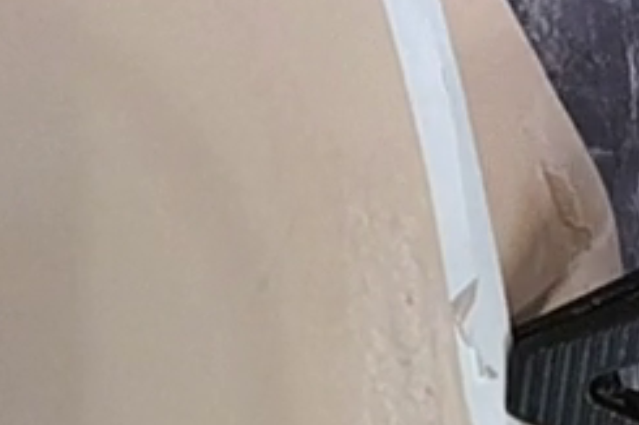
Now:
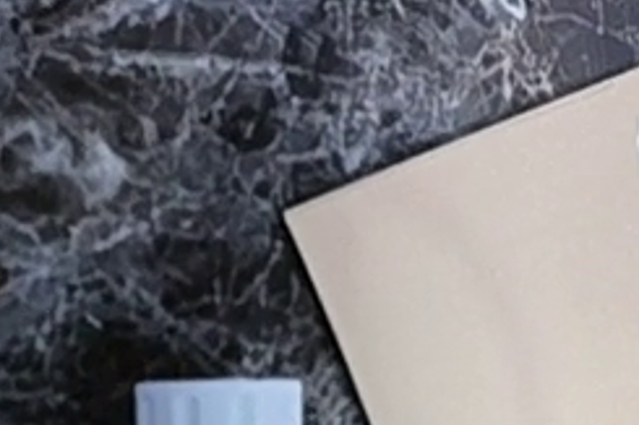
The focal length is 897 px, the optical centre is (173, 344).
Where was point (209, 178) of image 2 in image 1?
out of view
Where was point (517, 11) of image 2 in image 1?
out of view
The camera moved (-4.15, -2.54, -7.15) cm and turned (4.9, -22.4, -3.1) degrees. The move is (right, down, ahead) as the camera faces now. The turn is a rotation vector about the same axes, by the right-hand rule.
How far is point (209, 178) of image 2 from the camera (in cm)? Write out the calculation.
Same point in image 1: out of view, so can't triangulate
Depth ~ 14.2 cm
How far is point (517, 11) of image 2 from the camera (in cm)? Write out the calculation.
Same point in image 1: out of view, so can't triangulate
Depth ~ 17.2 cm
